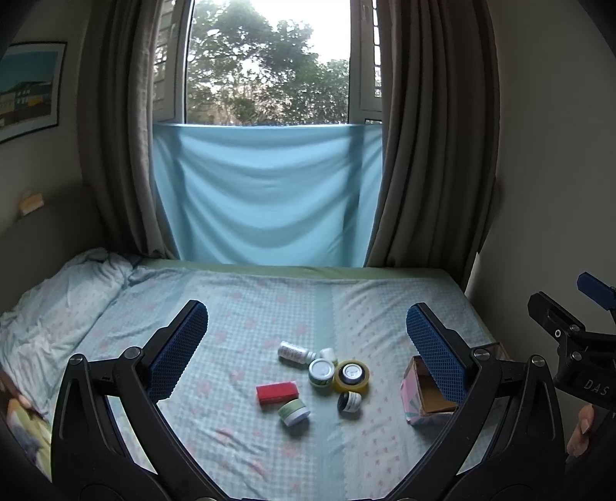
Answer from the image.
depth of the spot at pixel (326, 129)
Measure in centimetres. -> 103.6 cm
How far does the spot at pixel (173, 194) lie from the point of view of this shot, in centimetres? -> 116.2 cm
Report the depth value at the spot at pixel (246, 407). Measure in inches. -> 18.7 in
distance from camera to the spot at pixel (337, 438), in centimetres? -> 40.6 cm
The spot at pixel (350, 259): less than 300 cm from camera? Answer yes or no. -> yes
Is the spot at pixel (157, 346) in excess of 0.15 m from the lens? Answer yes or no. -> no
